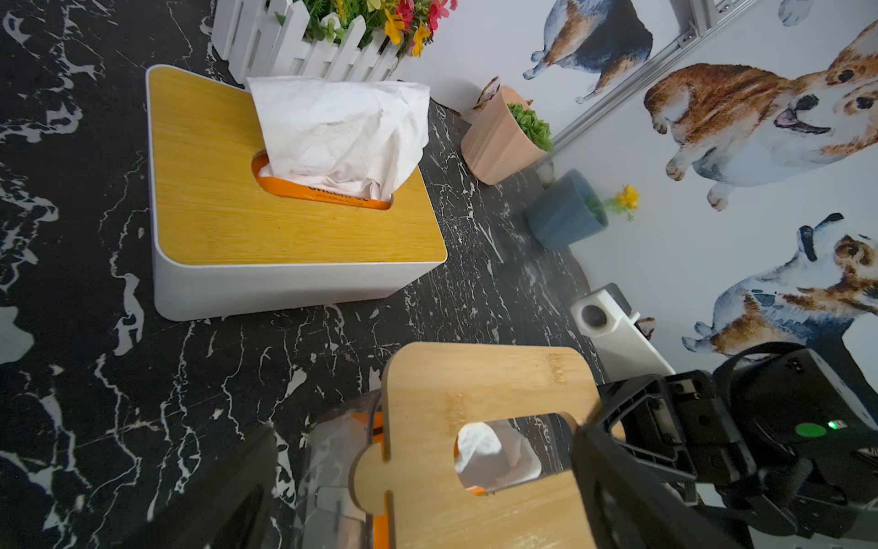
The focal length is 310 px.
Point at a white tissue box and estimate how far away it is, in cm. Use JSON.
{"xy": [251, 250], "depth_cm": 17.5}
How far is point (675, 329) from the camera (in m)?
0.662
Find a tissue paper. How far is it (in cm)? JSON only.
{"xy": [343, 132], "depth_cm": 20.6}
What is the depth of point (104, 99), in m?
0.242
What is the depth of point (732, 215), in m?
0.602
